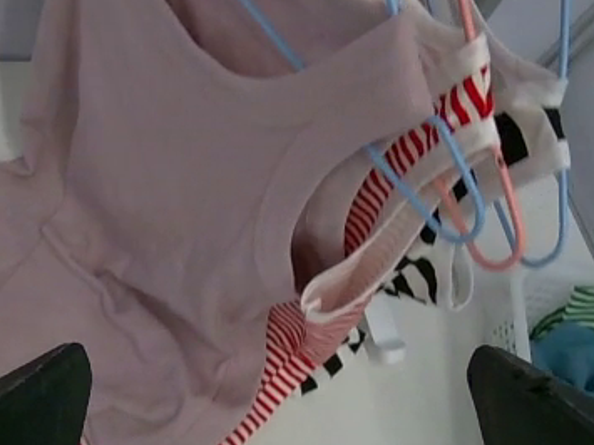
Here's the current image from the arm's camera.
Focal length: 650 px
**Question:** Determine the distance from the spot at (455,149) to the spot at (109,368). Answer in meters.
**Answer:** 0.352 meters.

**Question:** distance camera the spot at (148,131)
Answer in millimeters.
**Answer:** 454 millimeters.

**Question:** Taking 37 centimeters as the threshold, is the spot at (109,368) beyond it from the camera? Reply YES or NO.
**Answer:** YES.

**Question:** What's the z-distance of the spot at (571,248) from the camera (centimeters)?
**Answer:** 82.3 centimeters.

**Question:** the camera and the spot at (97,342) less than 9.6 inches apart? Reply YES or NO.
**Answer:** NO.

